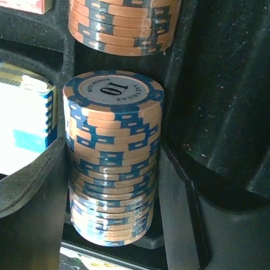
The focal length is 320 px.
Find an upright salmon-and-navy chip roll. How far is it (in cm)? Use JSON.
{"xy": [112, 151], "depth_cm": 12.0}
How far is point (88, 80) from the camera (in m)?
0.132
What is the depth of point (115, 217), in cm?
13.5
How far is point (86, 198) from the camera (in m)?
0.087
